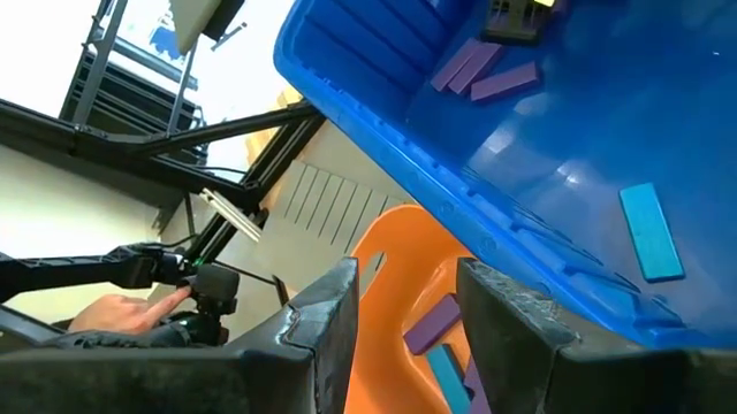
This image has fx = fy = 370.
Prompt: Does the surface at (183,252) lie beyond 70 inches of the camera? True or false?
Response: False.

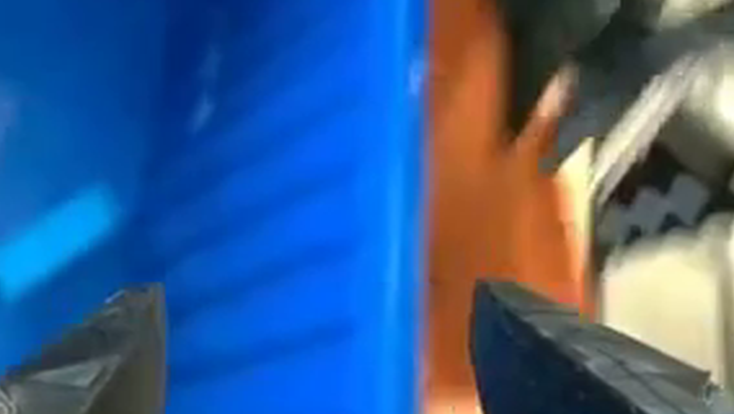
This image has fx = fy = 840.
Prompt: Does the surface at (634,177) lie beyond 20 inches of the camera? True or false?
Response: True.

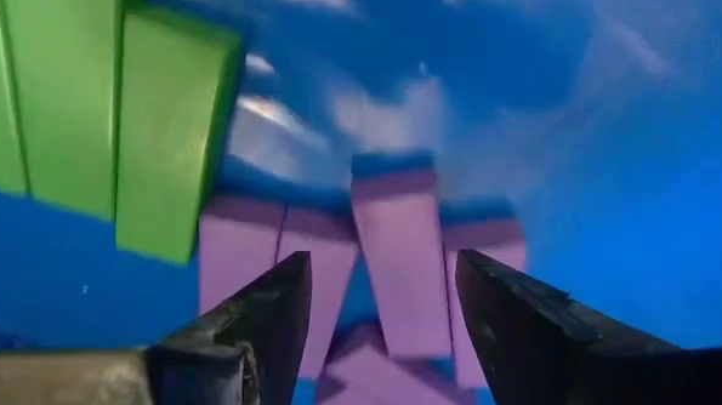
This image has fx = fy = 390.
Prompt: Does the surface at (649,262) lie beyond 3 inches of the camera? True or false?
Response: True.

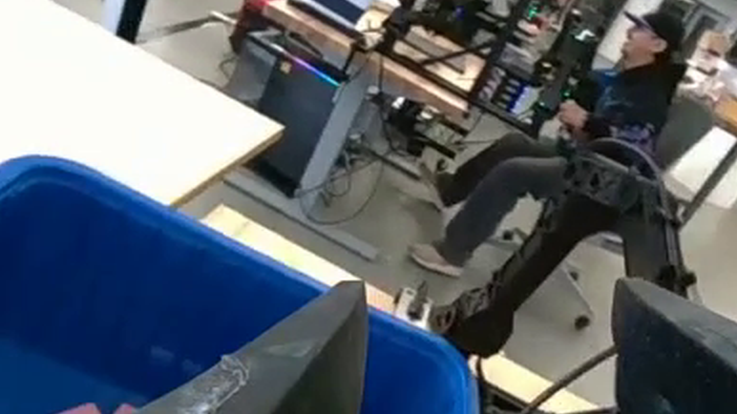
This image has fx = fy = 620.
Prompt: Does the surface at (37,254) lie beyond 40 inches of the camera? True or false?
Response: False.

